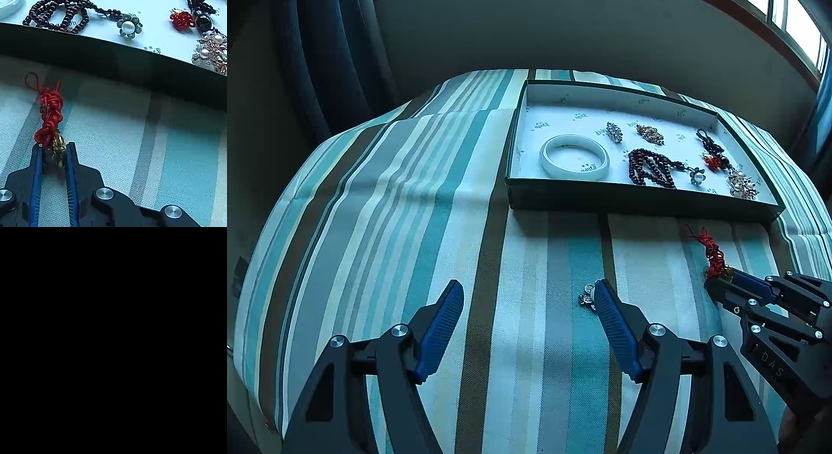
<question>How far is the surface at 5,151 from me, looking through this camera, in m? Digits only.</question>
<answer>0.122</answer>
<question>How far is the green jewelry box at 87,61 from me, looking through this camera, in m? Digits only.</question>
<answer>0.144</answer>
<question>How far is the gold pendant at 51,115 from me, looking through this camera, in m? Digits only.</question>
<answer>0.122</answer>
<question>How far is the surface at 110,72 from me, looking through this camera, in m? Digits only.</question>
<answer>0.151</answer>
<question>How far is the surface at 106,198 from me, looking through this camera, in m? Digits only.</question>
<answer>0.077</answer>
<question>How far is the surface at 58,42 from me, looking through this camera, in m? Digits only.</question>
<answer>0.133</answer>
<question>What distance is the surface at 203,85 from the camera at, in m? Digits only.</question>
<answer>0.140</answer>
